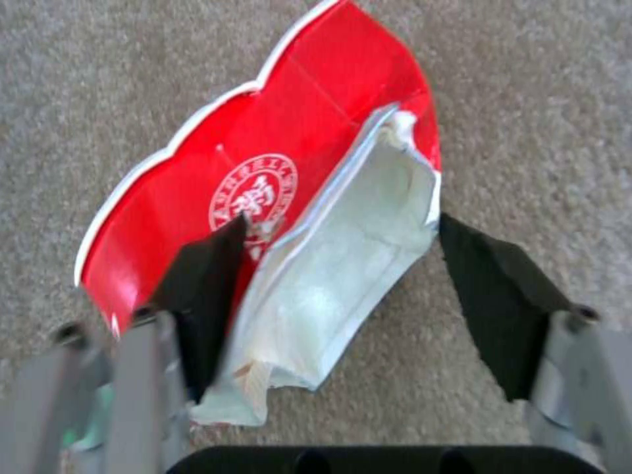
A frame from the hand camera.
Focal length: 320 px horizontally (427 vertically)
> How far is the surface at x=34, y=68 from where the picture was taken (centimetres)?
17.4 centimetres
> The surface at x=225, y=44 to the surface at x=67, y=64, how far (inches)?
3.4 inches
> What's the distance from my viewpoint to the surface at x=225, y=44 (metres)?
0.176 metres
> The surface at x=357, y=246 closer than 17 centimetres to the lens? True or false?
True
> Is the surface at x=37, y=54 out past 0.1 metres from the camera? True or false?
True
